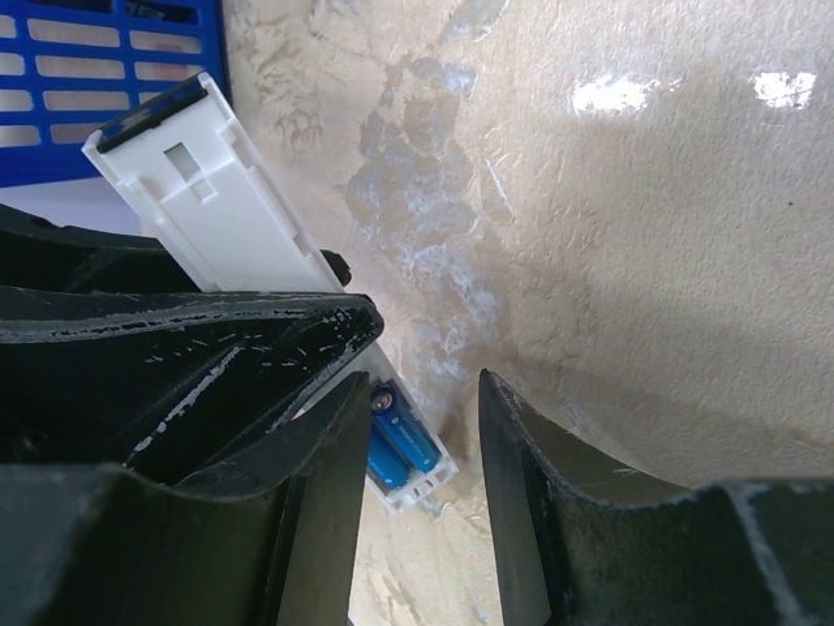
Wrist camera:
<question>Estimate depth: the blue battery at [395, 417]. A rough figure will do.</question>
<answer>6 in.</answer>
